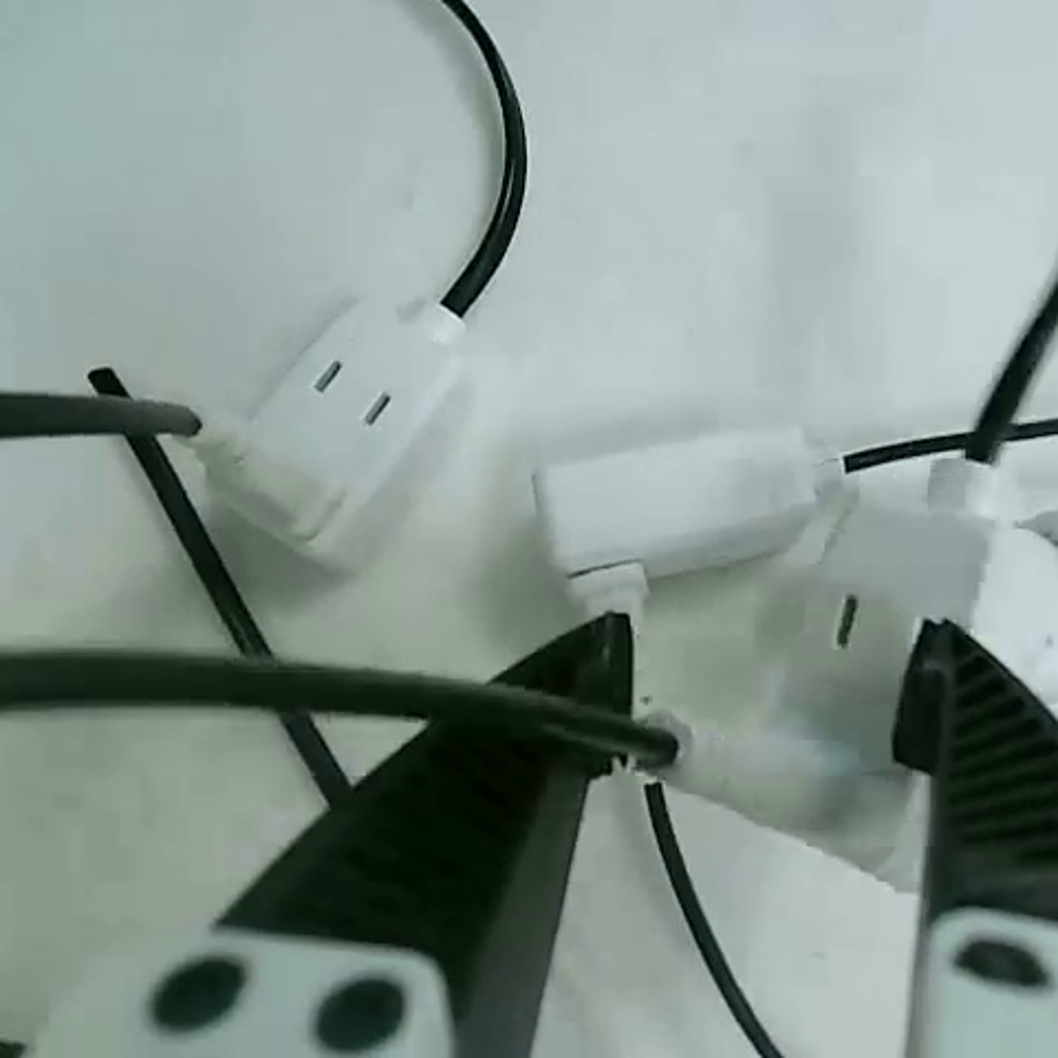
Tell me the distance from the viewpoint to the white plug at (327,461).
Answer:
0.19 m
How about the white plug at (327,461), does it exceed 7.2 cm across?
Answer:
no
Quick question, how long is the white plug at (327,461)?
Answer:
0.05 m
